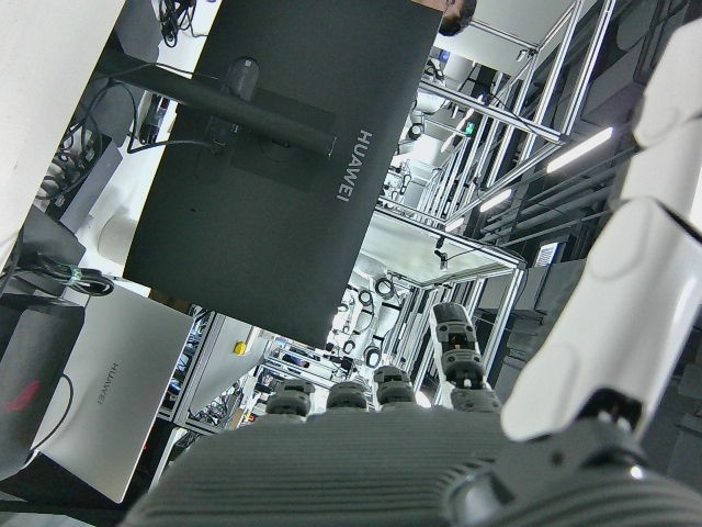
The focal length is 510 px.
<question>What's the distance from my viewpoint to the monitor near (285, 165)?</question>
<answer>0.733 meters.</answer>
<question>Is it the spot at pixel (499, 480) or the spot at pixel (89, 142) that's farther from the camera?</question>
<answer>The spot at pixel (89, 142).</answer>
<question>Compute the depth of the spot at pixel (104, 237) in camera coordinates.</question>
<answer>0.874 meters.</answer>
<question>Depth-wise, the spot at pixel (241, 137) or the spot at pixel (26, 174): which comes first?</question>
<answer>The spot at pixel (26, 174).</answer>
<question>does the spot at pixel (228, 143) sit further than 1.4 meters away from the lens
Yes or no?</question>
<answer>No.</answer>
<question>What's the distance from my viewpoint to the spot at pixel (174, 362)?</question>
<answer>0.818 meters.</answer>
